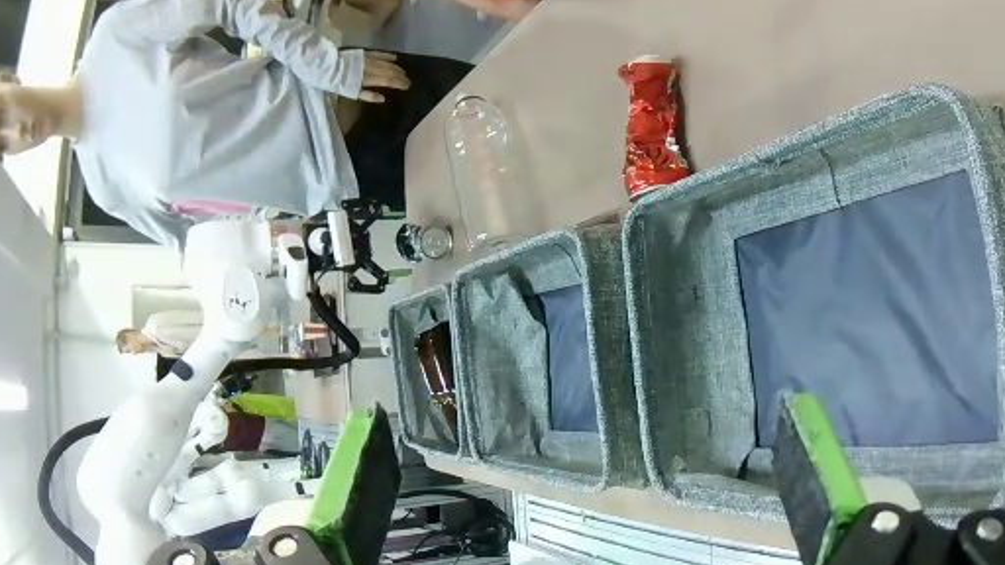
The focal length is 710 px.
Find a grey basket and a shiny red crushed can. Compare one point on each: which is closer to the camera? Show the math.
Grey basket: pixel (907, 138), depth ≈ 39.0 cm
Shiny red crushed can: pixel (654, 155), depth ≈ 59.2 cm
Depths: 39.0 < 59.2
Closer: grey basket
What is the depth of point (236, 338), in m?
0.935
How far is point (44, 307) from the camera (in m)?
4.197
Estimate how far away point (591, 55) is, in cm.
74.1
